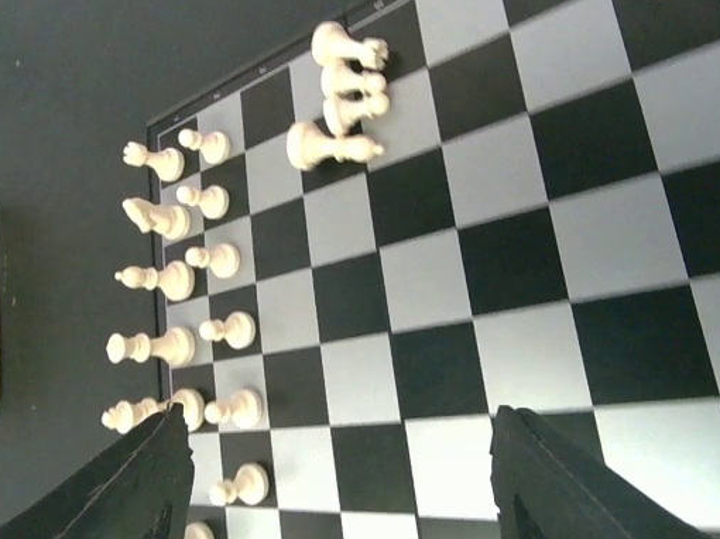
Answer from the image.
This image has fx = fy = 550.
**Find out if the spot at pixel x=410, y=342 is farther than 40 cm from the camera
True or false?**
False.

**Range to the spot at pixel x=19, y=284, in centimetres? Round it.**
I'd say 40 cm.

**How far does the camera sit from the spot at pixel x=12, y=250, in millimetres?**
About 414 mm.

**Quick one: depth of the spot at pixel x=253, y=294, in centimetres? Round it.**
The depth is 24 cm.

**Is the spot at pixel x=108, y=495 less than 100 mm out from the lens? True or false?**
True.

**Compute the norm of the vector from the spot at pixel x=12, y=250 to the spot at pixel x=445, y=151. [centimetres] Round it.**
About 37 cm, straight-line.

